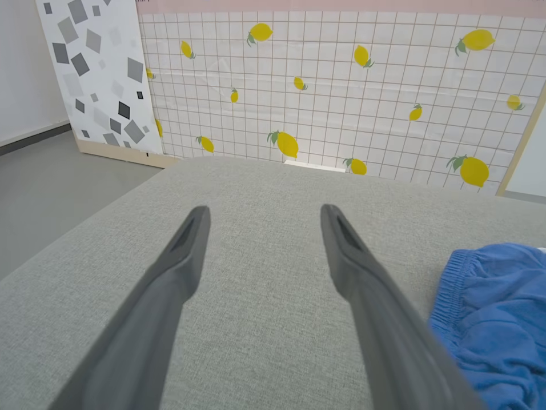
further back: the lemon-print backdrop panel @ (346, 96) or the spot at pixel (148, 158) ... the spot at pixel (148, 158)
